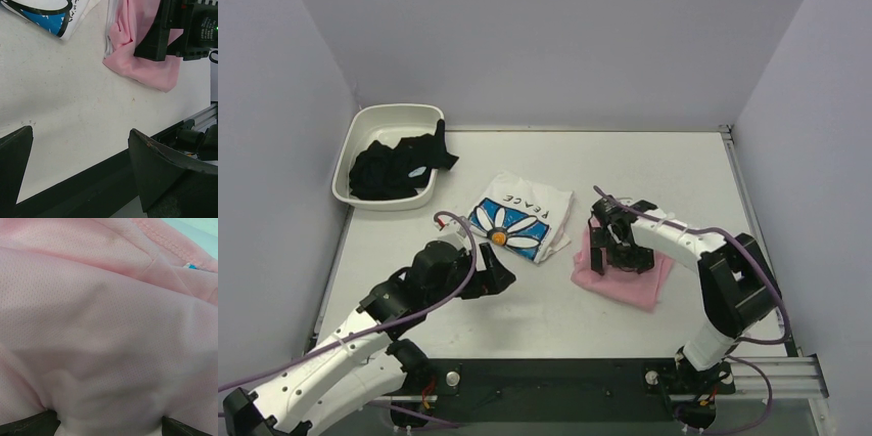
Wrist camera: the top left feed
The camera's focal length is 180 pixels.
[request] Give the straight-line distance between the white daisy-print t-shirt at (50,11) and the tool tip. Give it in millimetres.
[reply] Around 184 mm.
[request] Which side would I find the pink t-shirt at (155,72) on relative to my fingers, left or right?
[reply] Right.
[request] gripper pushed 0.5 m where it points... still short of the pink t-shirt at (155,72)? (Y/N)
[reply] N.
